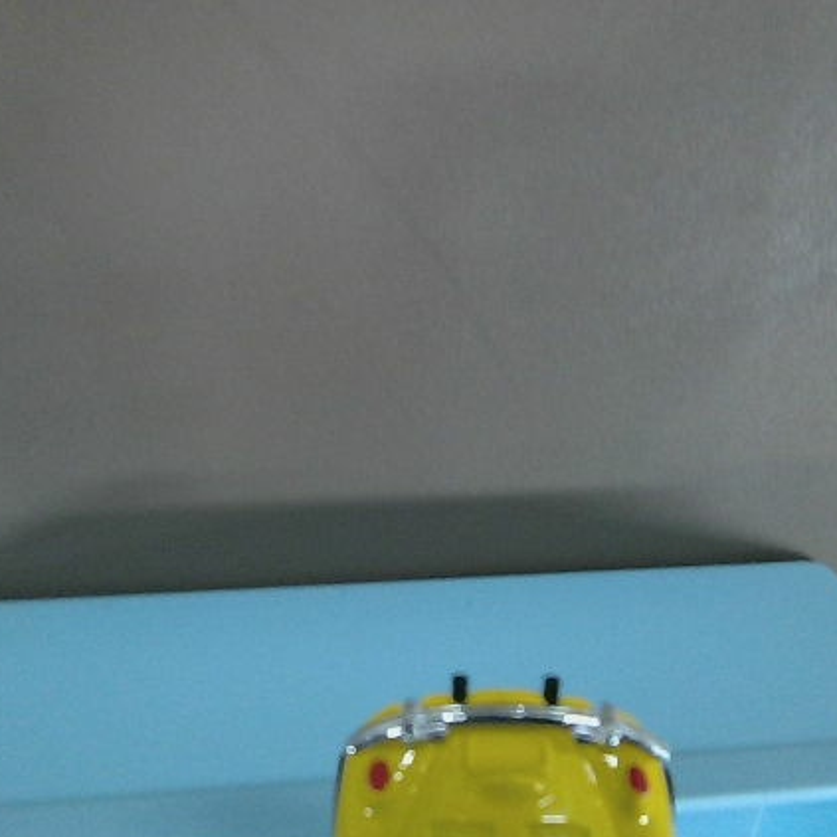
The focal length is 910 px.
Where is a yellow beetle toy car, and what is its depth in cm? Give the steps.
Pixel: (503, 816)
Edges: (337, 812), (671, 812)
Size in the image = 671 − 337 = 334 px
Real size ≈ 4.4 cm
Distance = focal length × real size ÷ size in the image = 910 × 4.4 ÷ 334 = 12.0 cm
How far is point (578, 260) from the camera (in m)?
0.241
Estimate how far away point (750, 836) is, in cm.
34.3
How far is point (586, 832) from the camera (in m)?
0.113
